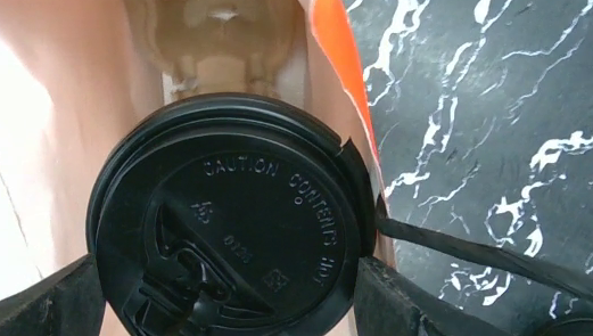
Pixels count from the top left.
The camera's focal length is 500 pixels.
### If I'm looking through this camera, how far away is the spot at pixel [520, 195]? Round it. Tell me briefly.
42 centimeters or so.

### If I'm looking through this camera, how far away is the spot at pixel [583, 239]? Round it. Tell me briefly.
42 centimeters or so.

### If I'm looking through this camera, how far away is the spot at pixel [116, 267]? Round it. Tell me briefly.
14 centimeters or so.

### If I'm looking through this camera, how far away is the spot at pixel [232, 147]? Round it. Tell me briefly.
13 centimeters or so.

